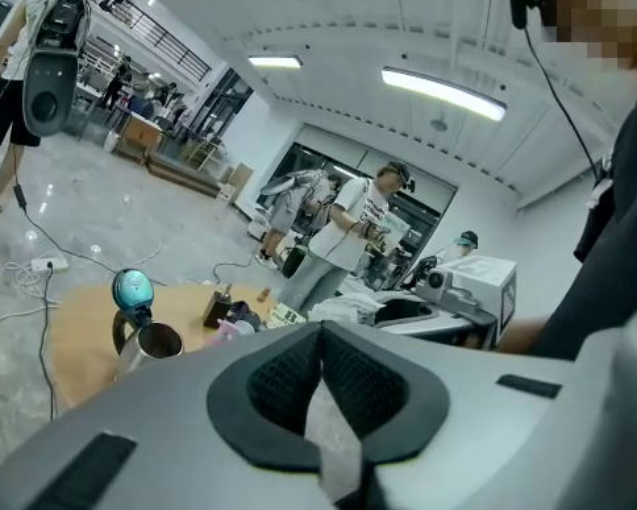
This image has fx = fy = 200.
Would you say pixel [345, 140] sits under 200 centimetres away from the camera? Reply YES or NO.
NO
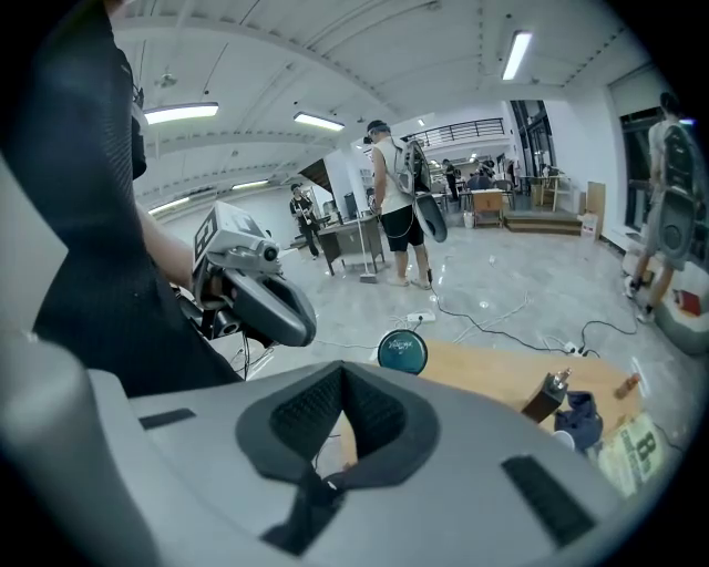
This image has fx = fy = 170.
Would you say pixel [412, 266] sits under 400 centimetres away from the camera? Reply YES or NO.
YES
